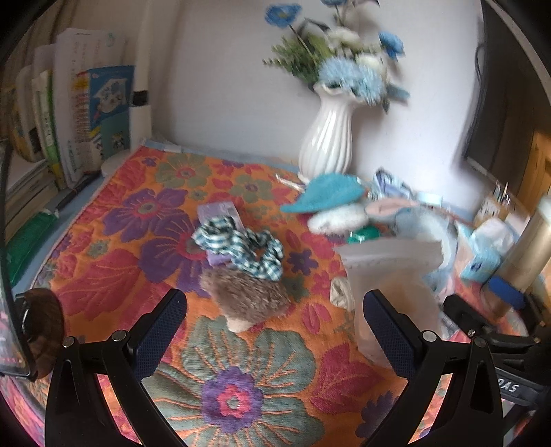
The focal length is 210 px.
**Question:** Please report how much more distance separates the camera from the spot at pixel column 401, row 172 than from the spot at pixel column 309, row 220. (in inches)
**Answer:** 8.3

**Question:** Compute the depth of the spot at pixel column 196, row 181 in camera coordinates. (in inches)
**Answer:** 11.3

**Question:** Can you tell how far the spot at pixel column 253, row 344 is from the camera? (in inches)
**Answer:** 5.2

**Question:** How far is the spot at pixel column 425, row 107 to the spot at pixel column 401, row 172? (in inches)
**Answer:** 7.3

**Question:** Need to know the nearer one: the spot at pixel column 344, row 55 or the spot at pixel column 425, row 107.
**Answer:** spot at pixel column 344, row 55

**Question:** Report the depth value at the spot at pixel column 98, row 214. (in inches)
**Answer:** 7.6

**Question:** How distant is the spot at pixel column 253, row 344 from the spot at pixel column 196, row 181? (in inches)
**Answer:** 9.3

